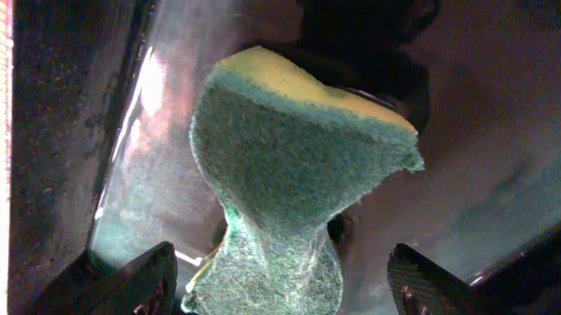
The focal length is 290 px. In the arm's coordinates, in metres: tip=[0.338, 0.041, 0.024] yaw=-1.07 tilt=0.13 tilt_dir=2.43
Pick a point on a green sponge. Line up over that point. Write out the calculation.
Green sponge: pixel (299, 144)
Spot straight below the gripper: (281, 252)
Offset right in the picture ≈ 0.005 m
Offset up in the picture ≈ 0.042 m
Picture right, in the arm's axes = (cos(yaw), sin(yaw)) = (cos(-1.07), sin(-1.07)) = (0.480, -0.877)
Picture up, in the arm's axes = (-sin(yaw), cos(yaw)) = (0.877, 0.480)
Move = offset right × picture right + offset up × picture up = 0.005 × (0.480, -0.877) + 0.042 × (0.877, 0.480) = (0.039, 0.016) m
Goal = tip + move = (0.338, 0.041) + (0.039, 0.016) = (0.377, 0.057) m
Distance to move = √(0.039² + 0.016²) = 0.042 m
Lined up before the move (within 0.02 m)? 0.042 ≥ 0.02, so no
